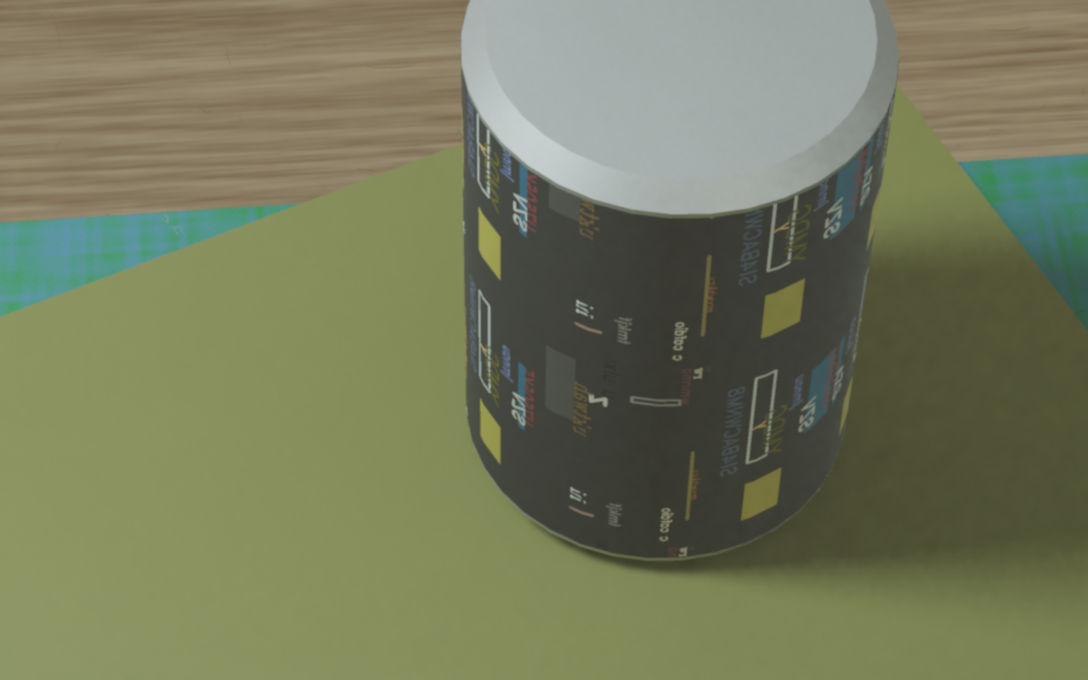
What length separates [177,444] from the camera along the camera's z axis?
0.61 m

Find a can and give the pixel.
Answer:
[667, 257]

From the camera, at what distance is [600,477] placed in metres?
0.57

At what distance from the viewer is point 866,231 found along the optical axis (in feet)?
1.78

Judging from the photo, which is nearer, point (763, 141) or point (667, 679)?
point (763, 141)

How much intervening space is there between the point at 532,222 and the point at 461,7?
3.872ft

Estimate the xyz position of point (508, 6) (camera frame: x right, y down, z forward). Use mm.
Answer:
(-6, -56, 530)

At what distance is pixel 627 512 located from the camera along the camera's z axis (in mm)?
577

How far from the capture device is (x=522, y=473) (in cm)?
58.4

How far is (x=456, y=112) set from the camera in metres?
1.65

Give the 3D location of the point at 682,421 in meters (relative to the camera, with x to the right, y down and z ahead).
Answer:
(0.025, 0.014, 0.553)

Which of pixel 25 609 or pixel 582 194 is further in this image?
pixel 25 609

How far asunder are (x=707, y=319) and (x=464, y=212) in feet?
0.17

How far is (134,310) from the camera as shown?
0.63m

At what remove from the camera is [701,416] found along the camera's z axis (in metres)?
0.55

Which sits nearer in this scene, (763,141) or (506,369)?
(763,141)

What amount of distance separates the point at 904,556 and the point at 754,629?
34 millimetres

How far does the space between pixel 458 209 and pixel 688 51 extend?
0.427ft
